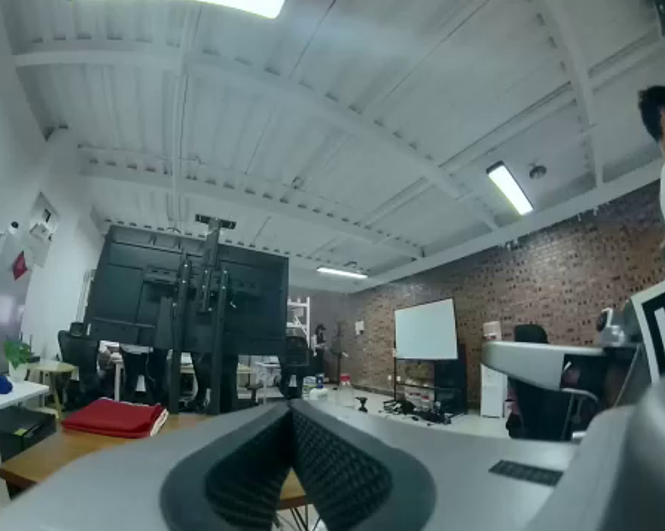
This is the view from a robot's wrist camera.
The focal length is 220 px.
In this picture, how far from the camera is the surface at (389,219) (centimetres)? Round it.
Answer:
I'd say 393 centimetres.
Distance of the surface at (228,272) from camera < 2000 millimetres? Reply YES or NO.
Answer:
YES
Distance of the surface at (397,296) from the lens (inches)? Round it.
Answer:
Roughly 208 inches from the viewpoint.
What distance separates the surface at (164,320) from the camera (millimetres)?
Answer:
1032 millimetres or so.
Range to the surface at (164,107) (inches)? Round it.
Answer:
I'd say 62 inches.
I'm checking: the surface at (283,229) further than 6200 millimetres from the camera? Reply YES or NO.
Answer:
NO
